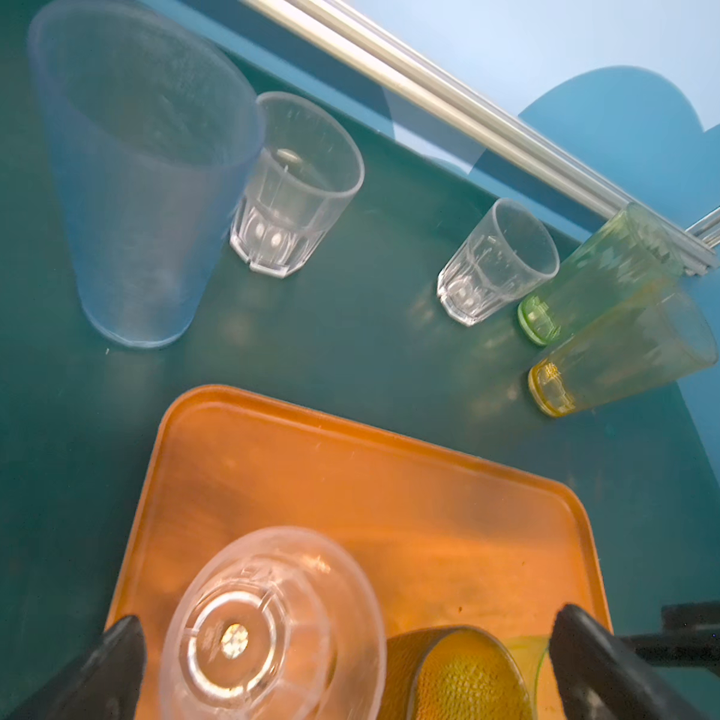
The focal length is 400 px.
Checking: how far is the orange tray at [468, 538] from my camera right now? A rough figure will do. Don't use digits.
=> thirty-two centimetres
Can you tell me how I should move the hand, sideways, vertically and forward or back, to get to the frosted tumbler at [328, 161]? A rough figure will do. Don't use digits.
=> one centimetre left / ten centimetres up / twenty-eight centimetres forward
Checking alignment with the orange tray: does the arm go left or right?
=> right
